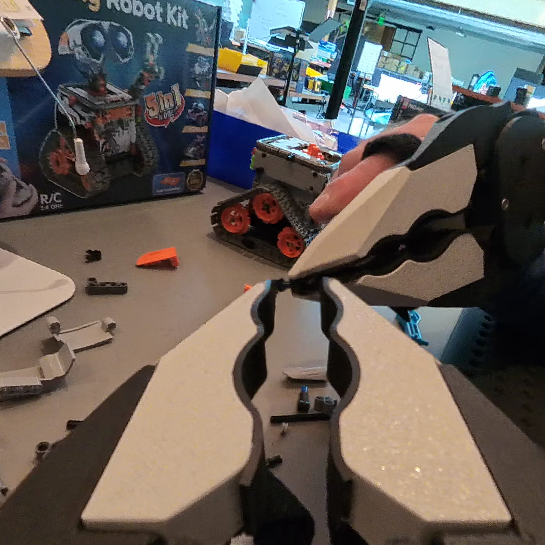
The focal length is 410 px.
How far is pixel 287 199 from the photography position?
48.6cm

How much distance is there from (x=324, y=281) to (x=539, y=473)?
7.7cm

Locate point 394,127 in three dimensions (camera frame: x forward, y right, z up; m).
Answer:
(0.243, 0.070, 0.080)

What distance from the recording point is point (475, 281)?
7.74 inches

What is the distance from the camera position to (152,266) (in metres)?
0.42

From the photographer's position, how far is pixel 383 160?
19.9 cm

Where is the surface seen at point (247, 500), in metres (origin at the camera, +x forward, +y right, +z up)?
(0.068, -0.004, -0.040)

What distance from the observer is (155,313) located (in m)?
0.35

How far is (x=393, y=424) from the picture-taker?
2.94 inches

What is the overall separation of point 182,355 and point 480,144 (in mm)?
166

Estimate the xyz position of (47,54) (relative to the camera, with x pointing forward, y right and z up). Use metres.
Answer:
(0.347, -0.168, 0.160)

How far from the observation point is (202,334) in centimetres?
10.4

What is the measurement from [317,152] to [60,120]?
26.8 cm

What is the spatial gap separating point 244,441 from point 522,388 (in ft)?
1.15

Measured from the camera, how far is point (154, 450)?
72 mm

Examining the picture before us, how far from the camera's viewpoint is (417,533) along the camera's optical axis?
0.06 metres
